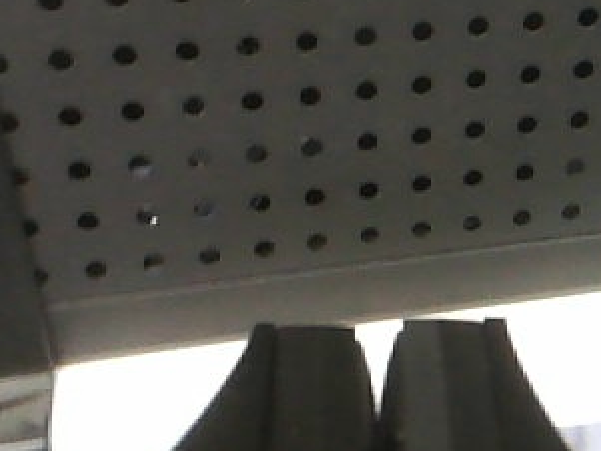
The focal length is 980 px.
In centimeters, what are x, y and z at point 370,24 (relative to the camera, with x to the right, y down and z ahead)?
(1.9, -5.5, 26.7)

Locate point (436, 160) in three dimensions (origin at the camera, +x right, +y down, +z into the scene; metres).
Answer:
(0.040, -0.019, 0.291)

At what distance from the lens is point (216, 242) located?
0.29 meters

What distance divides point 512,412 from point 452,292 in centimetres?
22.4

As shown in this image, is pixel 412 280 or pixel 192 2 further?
pixel 412 280

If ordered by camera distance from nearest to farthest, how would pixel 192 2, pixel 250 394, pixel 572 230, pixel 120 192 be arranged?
pixel 250 394
pixel 192 2
pixel 120 192
pixel 572 230

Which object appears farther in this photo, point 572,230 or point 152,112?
point 572,230

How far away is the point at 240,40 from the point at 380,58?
0.04 m

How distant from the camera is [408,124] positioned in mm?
284

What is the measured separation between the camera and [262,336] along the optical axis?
0.11m

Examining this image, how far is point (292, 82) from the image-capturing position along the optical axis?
0.27 metres

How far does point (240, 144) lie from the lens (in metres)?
0.28

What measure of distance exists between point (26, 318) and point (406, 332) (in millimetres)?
208

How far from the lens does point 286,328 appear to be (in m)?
0.11

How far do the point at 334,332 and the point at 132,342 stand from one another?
208 millimetres

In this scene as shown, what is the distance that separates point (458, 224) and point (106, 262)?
0.346ft

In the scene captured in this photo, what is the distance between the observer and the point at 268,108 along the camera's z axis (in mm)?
276

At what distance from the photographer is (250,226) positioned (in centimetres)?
29.4

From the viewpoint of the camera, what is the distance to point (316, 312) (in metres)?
0.31

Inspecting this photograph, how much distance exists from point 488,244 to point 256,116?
0.284ft

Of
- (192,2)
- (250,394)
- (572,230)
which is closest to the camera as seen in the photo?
(250,394)

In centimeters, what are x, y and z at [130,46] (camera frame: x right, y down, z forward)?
(-4.5, -4.7, 26.1)

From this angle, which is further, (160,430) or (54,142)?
(160,430)
